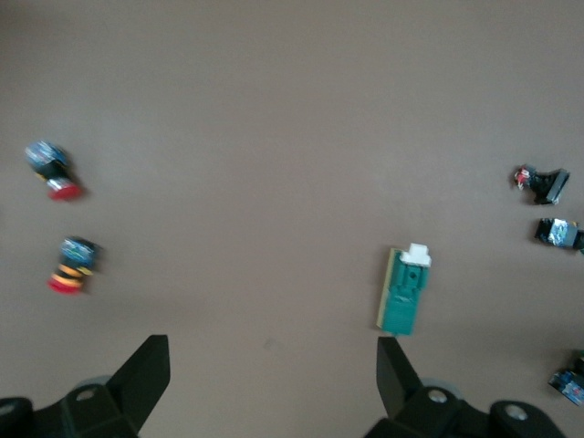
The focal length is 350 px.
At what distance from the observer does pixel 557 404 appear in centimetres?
55.7

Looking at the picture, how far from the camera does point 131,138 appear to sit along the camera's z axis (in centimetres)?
51.0

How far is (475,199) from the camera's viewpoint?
53.7 cm

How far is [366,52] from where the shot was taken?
520 mm

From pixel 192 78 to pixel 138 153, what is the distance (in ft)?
0.441

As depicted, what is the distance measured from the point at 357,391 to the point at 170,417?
0.940 ft

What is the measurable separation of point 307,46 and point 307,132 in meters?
0.127

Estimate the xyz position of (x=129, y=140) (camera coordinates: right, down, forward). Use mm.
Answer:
(-240, -119, 510)

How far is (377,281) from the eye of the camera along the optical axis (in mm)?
536

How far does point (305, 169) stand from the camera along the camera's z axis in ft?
1.717

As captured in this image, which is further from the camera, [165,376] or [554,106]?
[554,106]

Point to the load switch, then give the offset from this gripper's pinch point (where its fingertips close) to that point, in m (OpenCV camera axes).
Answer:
(405, 292), offset (0.167, 0.036, 0.334)

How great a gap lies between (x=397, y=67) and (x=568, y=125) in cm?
28.1

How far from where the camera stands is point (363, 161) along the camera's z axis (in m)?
0.527

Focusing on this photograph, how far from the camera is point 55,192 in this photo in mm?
486

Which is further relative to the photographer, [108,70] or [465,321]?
[465,321]

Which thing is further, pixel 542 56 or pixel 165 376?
pixel 542 56

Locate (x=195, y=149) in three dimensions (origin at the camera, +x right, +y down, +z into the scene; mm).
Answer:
(-144, -108, 515)
